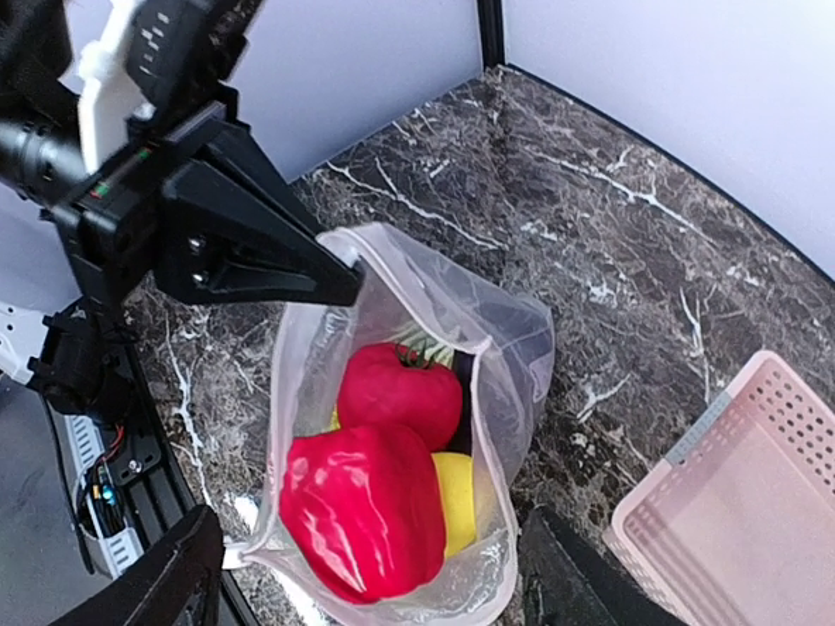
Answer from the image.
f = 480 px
fingertips—the pink basket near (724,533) distance (mm)? 405
Report the distance the red pepper near (360,498) lies ahead of the fingertips along the gripper's heading. [mm] 75
Give the horizontal offset in the image from the fingertips to the red pepper near (360,498). [mm] Positive means right. -5
